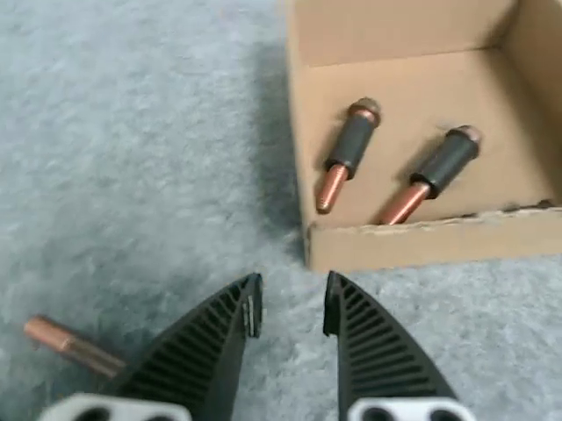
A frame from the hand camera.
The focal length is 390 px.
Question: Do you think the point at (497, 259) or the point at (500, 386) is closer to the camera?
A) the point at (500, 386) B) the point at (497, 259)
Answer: A

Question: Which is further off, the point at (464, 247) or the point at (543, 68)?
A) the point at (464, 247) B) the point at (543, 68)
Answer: B

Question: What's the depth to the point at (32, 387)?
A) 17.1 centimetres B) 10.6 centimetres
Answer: A

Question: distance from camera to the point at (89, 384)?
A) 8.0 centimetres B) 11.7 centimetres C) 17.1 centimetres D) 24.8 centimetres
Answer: C

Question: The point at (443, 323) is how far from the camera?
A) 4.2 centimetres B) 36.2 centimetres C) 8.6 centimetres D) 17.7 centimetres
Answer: D

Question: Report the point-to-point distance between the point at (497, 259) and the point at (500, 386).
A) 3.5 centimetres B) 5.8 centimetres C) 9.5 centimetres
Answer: B

